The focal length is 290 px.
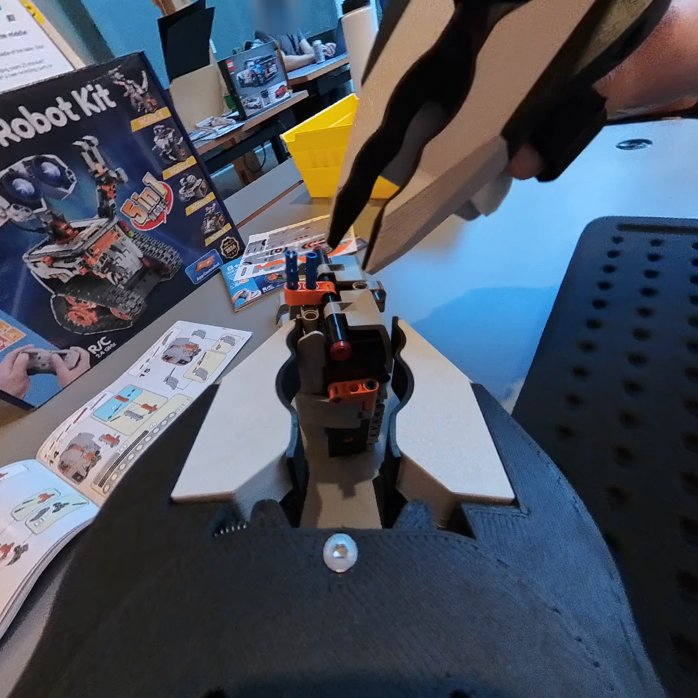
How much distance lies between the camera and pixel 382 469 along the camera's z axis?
0.184 meters

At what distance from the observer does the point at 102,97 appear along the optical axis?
0.915ft

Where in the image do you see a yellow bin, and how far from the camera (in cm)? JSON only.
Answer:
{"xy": [321, 151], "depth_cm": 44.8}

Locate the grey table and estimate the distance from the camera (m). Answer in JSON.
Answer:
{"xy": [264, 196], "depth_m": 0.613}

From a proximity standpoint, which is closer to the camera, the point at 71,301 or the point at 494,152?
the point at 494,152

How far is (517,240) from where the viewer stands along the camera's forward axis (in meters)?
0.307

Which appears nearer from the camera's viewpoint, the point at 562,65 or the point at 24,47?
the point at 562,65

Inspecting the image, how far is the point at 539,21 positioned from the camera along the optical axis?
3.54 inches

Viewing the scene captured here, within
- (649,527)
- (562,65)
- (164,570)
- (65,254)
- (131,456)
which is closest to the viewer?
(164,570)

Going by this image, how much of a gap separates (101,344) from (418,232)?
396 millimetres

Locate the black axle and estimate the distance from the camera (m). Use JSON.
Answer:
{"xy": [334, 321], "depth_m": 0.115}

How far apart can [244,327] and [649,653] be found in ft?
1.118

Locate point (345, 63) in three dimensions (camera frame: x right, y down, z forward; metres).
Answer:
(-0.025, -2.274, 2.335)

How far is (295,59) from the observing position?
228.4 centimetres

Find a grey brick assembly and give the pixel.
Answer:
(340, 362)

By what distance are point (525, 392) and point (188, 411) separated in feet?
0.601

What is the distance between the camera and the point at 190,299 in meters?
0.399

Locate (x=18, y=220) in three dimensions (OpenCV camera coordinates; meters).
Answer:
(-0.297, -0.116, 0.263)

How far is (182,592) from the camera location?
0.150 feet

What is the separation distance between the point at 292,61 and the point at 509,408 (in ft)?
10.253

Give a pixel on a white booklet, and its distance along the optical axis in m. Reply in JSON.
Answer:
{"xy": [113, 408], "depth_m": 0.280}

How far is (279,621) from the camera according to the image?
0.043 m

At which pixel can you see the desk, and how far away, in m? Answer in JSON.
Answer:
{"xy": [241, 196], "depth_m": 0.653}
